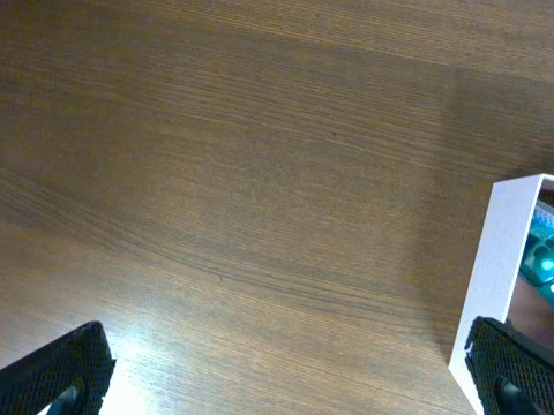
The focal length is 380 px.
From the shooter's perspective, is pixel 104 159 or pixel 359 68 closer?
pixel 359 68

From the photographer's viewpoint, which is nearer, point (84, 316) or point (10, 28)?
point (84, 316)

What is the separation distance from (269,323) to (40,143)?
1.134ft

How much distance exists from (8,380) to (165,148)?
1.252ft

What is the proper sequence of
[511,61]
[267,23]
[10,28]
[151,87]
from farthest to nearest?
1. [10,28]
2. [151,87]
3. [267,23]
4. [511,61]

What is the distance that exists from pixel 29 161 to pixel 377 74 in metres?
0.419

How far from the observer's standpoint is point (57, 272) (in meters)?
0.452

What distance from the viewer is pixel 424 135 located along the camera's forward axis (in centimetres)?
37.1

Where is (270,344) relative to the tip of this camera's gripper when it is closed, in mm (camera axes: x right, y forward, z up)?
(-10, 304, -111)

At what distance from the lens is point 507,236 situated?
0.971 ft

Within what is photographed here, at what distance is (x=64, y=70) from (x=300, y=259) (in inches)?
14.15

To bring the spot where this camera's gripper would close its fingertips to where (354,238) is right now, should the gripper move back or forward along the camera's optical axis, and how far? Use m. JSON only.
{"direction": "forward", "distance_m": 0.288}

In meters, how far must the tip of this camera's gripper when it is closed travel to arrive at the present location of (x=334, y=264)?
0.298

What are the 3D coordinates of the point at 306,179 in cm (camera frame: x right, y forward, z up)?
(3.2, 39.4, 3.0)

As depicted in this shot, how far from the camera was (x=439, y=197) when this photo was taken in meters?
0.367

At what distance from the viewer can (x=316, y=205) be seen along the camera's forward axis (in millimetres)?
391

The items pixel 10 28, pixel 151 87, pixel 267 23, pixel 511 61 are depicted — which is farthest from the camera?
pixel 10 28

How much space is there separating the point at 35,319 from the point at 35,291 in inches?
1.35

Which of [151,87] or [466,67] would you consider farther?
[151,87]

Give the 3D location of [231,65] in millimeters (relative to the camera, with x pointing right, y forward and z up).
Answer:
(-49, 414, 157)

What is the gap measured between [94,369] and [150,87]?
39.8 centimetres

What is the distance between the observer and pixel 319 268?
1.278ft

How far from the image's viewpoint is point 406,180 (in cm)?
37.4

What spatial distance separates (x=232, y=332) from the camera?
407 millimetres

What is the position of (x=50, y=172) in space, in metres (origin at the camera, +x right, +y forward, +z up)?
(-0.269, 0.457, 0.042)

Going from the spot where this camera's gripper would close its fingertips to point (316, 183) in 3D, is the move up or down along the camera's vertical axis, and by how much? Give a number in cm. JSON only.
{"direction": "up", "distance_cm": 5.9}

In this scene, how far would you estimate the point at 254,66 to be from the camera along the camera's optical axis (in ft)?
1.340
